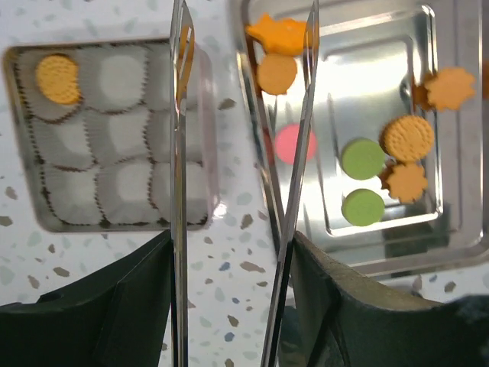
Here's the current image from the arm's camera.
- To increase the gap between the paper cup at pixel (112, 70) and the green cookie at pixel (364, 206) by moving only the paper cup, do I sweep it left or right in the image?
= left
- Is the green cookie's center x pixel coordinate less than the paper cup's?
= no
- If you spun the picture half a turn, which of the paper cup or the green cookie would sit lower in the frame?
= the paper cup
